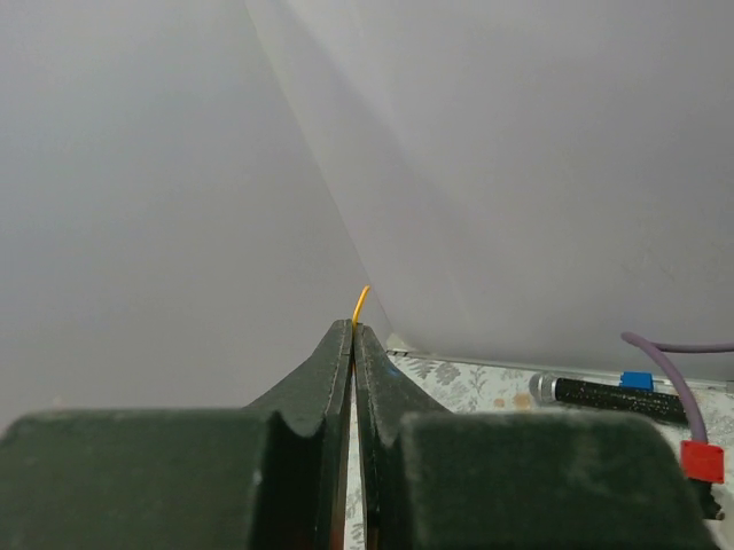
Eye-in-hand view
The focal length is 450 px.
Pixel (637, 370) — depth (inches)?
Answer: 30.2 in
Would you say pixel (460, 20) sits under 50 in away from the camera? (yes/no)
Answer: yes
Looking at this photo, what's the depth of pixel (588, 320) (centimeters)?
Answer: 76.0 cm
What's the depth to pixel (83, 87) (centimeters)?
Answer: 58.8 cm
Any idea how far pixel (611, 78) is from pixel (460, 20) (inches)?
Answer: 8.1 in
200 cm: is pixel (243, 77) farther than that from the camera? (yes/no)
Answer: no
